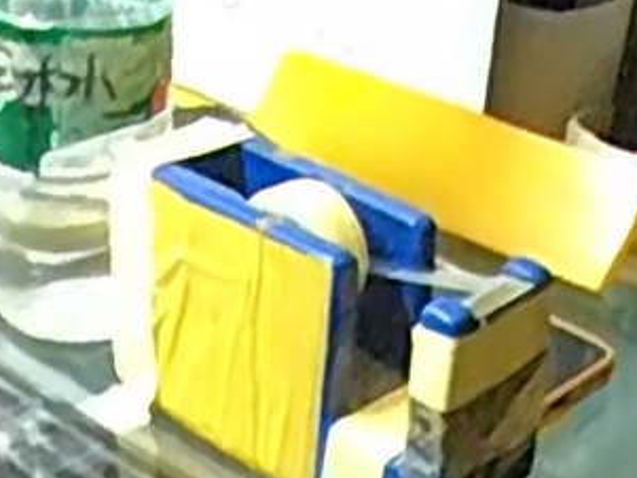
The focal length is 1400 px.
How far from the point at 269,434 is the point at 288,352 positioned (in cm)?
3.0

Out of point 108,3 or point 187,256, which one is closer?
point 187,256

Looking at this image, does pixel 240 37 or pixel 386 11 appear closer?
pixel 386 11

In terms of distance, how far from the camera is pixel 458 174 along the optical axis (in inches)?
23.63

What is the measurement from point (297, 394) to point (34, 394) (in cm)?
10.0

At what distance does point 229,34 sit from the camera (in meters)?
0.680

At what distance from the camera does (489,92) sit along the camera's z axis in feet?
1.919

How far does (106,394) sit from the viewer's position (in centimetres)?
45.1

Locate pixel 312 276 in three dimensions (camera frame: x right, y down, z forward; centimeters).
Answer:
(-0.2, 1.0, 38.0)

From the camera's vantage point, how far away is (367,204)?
1.342 feet

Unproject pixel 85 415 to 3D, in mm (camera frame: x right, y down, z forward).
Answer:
(-72, 55, 441)

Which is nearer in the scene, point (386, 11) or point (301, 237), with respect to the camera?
point (301, 237)

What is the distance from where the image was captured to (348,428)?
1.277 feet

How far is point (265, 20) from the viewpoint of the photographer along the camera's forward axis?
66.5cm

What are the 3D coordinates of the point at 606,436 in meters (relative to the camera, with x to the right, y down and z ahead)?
(0.146, 0.101, 0.705)

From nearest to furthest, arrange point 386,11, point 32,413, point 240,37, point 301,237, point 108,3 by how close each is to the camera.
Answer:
point 301,237, point 32,413, point 108,3, point 386,11, point 240,37

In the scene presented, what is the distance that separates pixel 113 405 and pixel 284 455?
0.069 m

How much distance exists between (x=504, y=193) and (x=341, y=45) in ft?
0.352

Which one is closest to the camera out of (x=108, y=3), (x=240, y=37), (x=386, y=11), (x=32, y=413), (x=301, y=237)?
(x=301, y=237)

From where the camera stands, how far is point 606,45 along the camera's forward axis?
646mm

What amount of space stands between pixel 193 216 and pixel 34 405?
8.9cm

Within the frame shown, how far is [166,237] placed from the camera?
416 millimetres

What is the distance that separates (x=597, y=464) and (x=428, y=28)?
0.254 meters
